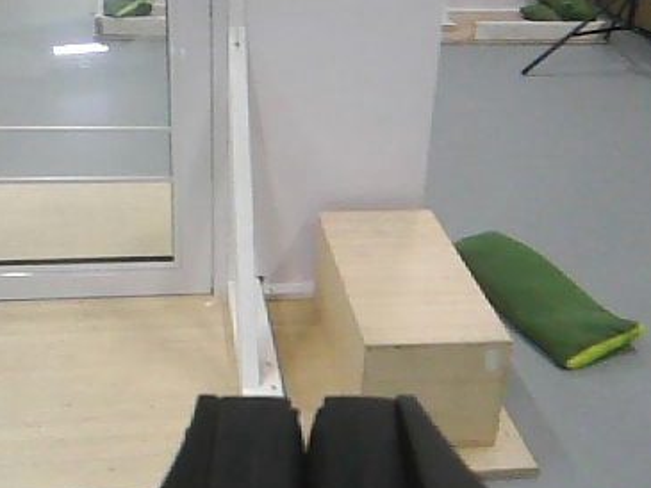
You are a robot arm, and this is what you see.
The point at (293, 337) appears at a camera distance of 69.1 inches.
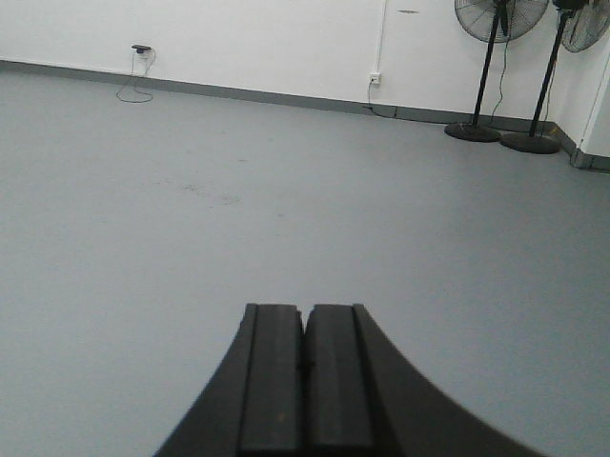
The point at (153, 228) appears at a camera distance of 79.7 inches.
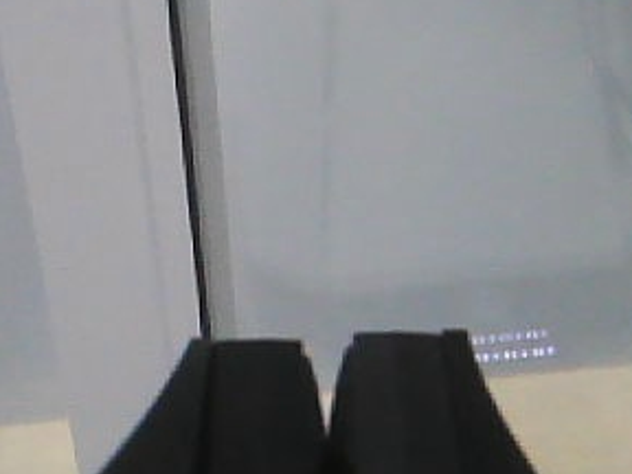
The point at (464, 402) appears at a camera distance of 4.1 inches.
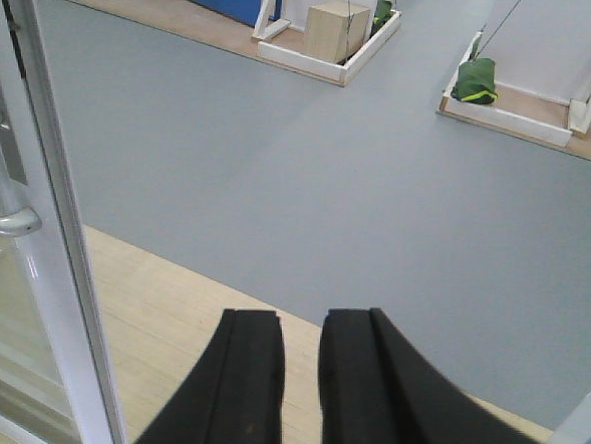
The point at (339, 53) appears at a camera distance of 105.4 inches.
